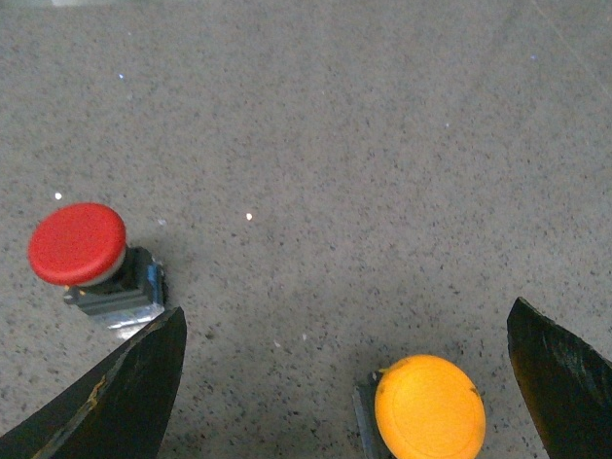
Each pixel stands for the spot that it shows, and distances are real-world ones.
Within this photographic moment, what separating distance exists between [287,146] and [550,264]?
0.195m

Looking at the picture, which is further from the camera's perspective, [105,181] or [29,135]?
[29,135]

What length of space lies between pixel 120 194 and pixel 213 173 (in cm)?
6.2

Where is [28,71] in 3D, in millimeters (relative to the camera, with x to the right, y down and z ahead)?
(-233, -133, 324)

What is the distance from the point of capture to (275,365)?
0.204 metres

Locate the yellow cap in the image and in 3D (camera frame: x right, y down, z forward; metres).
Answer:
[428,409], at (0.038, 0.056, 0.119)

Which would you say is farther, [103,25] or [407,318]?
[103,25]

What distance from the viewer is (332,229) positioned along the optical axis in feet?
0.827

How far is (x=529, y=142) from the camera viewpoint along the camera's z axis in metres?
0.309

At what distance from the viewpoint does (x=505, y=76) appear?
1.170 feet

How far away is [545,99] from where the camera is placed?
342 mm

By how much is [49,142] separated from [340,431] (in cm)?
27.6

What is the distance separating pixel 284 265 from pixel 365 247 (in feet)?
0.173

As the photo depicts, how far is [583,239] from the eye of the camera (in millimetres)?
260

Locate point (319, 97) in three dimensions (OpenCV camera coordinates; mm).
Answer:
(11, -109, 323)

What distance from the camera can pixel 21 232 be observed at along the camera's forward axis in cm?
23.8

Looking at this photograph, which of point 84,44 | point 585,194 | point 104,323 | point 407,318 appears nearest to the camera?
point 104,323

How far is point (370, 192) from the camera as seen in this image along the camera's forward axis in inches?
10.67
